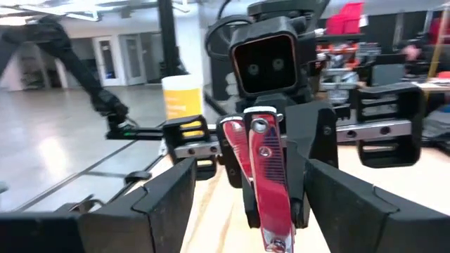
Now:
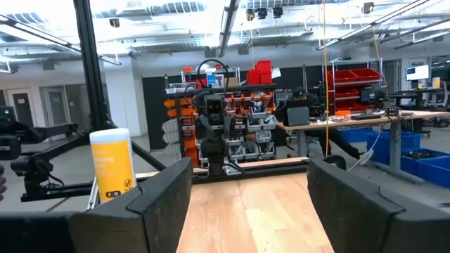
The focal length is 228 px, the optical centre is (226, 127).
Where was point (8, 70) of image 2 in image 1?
[94, 18]
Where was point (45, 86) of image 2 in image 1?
[123, 33]
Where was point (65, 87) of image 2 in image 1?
[139, 35]
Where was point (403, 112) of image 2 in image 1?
out of view
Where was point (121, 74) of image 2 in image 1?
[188, 22]
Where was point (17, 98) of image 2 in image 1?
[102, 45]
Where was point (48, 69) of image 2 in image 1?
[125, 18]
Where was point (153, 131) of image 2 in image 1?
[217, 82]
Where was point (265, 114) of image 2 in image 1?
[343, 71]
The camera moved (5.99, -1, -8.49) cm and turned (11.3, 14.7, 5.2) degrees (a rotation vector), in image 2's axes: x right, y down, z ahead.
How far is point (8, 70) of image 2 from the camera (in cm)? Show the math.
Match in image 1: (94, 18)
Lens distortion: small
Without the rotation = (94, 18) rotated by (-11.3, -14.7, -5.2) degrees = (5, 69)
Parallax in x = 5 − 8 = -3 px, too small to triangulate
Depth by eye ≈ 486.0 cm
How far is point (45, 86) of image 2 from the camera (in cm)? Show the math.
Match in image 1: (123, 33)
Lens distortion: small
Without the rotation = (123, 33) rotated by (-11.3, -14.7, -5.2) degrees = (43, 85)
Parallax in x = 43 − 45 = -2 px, too small to triangulate
Depth by eye ≈ 493.5 cm
